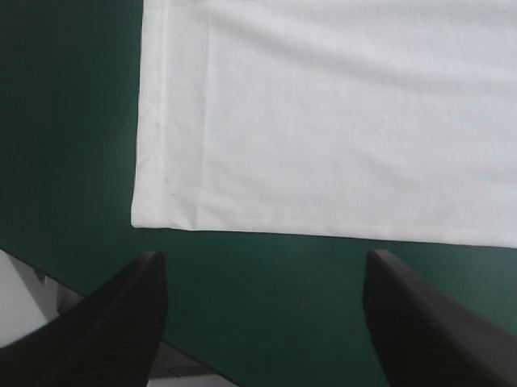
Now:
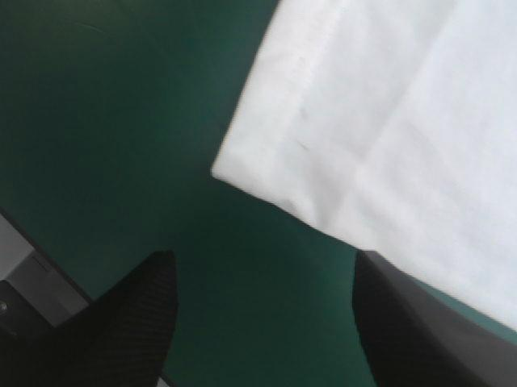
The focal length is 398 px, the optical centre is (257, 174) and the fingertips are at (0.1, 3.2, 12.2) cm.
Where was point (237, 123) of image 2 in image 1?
[135, 198]
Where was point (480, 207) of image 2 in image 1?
[259, 181]
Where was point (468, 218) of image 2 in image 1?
[257, 190]
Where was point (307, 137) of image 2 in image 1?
[172, 189]
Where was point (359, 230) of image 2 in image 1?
[211, 221]
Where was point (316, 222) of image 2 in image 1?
[190, 226]
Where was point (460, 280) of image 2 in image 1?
[267, 222]
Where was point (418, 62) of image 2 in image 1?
[200, 132]
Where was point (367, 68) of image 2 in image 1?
[183, 146]
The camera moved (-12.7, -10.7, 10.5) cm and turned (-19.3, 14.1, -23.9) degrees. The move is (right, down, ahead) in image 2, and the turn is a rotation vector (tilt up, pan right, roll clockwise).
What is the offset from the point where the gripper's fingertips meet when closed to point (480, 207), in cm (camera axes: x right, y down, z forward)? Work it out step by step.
Same point in image 1: (259, 181)
Lens distortion: small
Without the rotation = (259, 181) rotated by (19.3, -14.1, 23.9) degrees = (185, 23)
Parallax in x = 185 - 480 = -295 px
Pixels from centre = 185 - 257 = -72 px
Depth = (focal length × move right - pixels from centre × move ahead) / parallax = (398 × (-12.7) - (-72) × 10.5) / (-295) = (-5054.6 - (-756)) / (-295) = -4298.6 / (-295) = 14.6 cm
Right of the camera = (x - centre x) × depth / focal length = (480 - 257) × 14.6 / 398 = 8.2 cm
Down from the camera = (y - centre y) × depth / focal length = (207 - 174) × 14.6 / 398 = 1.2 cm
From the fingertips = (right, down, depth) - fingertips = (8.2, 1.2, 14.6) - (0.1, 3.2, 12.2) = (8.1, -2.0, 2.4) cm
Between the fingers? no
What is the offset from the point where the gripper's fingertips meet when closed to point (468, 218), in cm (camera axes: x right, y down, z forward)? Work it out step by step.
Same point in image 1: (257, 190)
Lens distortion: small
Without the rotation = (257, 190) rotated by (19.3, -14.1, 23.9) degrees = (179, 31)
Parallax in x = 179 - 468 = -289 px
Pixels from centre = 179 - 257 = -78 px
Depth = (focal length × move right - pixels from centre × move ahead) / parallax = (398 × (-12.7) - (-78) × 10.5) / (-289) = (-5054.6 - (-819)) / (-289) = -4235.6 / (-289) = 14.7 cm
Right of the camera = (x - centre x) × depth / focal length = (468 - 257) × 14.7 / 398 = 7.8 cm
Down from the camera = (y - centre y) × depth / focal length = (218 - 174) × 14.7 / 398 = 1.6 cm
From the fingertips = (right, down, depth) - fingertips = (7.8, 1.6, 14.7) - (0.1, 3.2, 12.2) = (7.7, -1.6, 2.5) cm
Between the fingers? no
